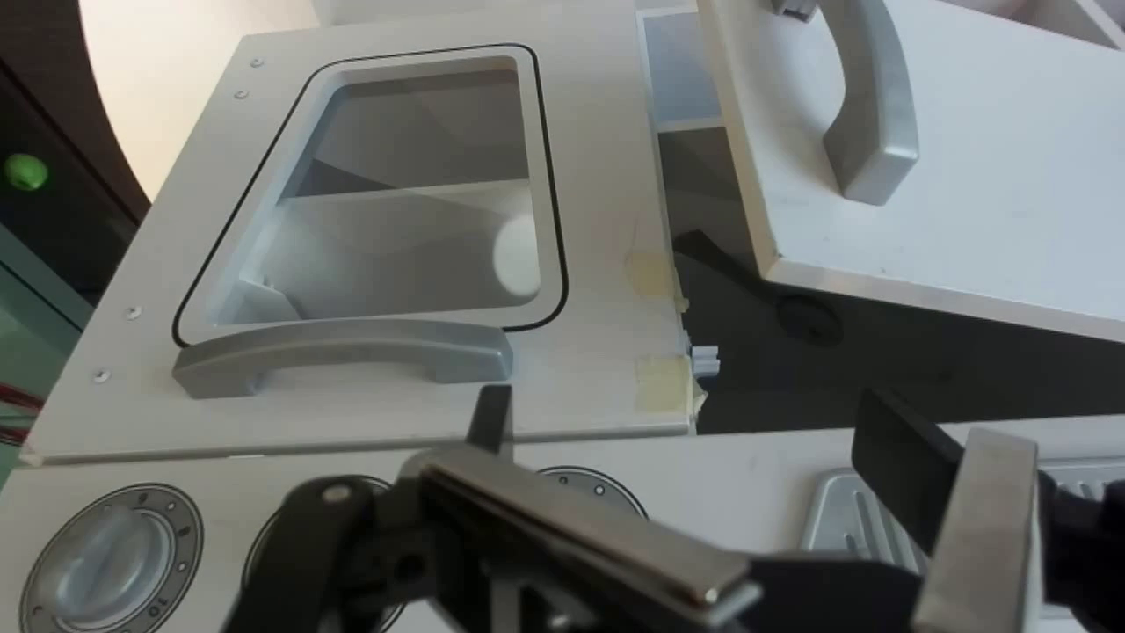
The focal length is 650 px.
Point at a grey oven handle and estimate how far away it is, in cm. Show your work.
Pixel: (343, 345)
Edge pixels: (175, 364), (508, 344)
Apparent span = √((508 - 175)² + (364 - 344)²) = 334 px
Physical span ≈ 12.3 cm
Depth = focal length · physical span / apparent span = 650 · 12.3 / 334 = 23.9 cm
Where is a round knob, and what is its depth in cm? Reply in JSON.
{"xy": [110, 557], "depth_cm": 20.8}
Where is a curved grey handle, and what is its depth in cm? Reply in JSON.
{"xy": [879, 115], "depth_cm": 17.4}
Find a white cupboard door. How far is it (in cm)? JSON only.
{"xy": [993, 167], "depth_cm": 22.3}
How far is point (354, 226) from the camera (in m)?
0.347
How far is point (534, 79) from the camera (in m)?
0.353
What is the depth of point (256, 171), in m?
0.333
